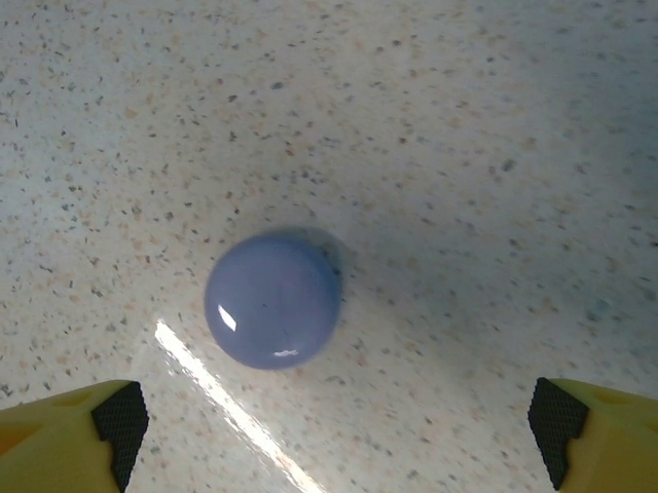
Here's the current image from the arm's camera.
Tell me the distance between the camera and the spot at pixel <450, 477>. A rough figure will do.
Answer:
15 centimeters
Less than 10 centimeters between the lens and the spot at pixel <161, 80>? Yes or no?
Answer:
no
More than 7 centimeters between the camera and the spot at pixel <366, 470>? Yes or no?
Answer:
yes
Does the spot at pixel <399, 180> sit beyond the 20 centimeters mark from the camera? Yes or no?
Answer:
no
Please compute the straight-line distance between the spot at pixel <450, 477> and the spot at pixel <399, 180>. A rough figure will do.
Answer:
12 centimeters
The spot at pixel <53, 318> — depth? A rough figure will do.
Answer:
17 centimeters
Please compute the straight-line distance between the spot at pixel <161, 80> and the spot at pixel <366, 470>. A rough figure will do.
Answer:
18 centimeters
